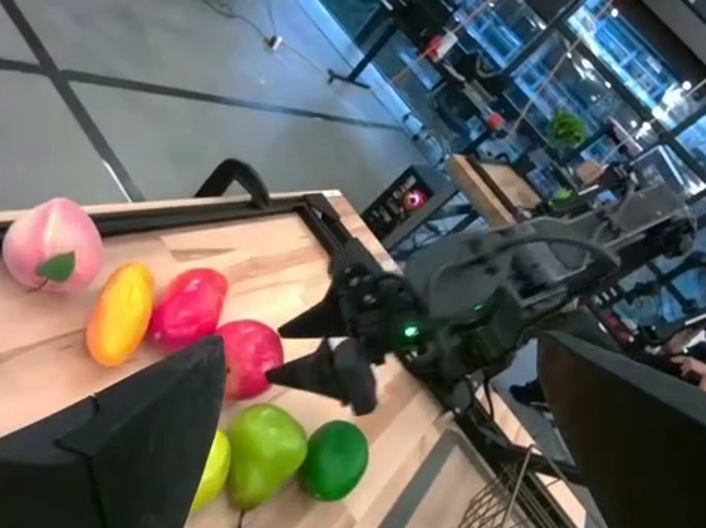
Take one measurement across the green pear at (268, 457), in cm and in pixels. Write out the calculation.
Actual size ≈ 8.1 cm
Edges: (268, 405), (268, 498)
Size in pixels = 498 − 405 = 93 px
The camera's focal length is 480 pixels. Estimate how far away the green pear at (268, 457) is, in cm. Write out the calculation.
Depth = focal length × actual size / size in pixels = 480 × 8.1 / 93 = 41.8 cm
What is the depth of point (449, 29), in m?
4.247
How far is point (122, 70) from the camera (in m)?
2.398
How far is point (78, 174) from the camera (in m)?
1.777
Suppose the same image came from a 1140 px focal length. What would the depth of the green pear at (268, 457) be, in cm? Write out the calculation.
Depth = focal length × actual size / size in pixels = 1140 × 8.1 / 93 = 99.3 cm
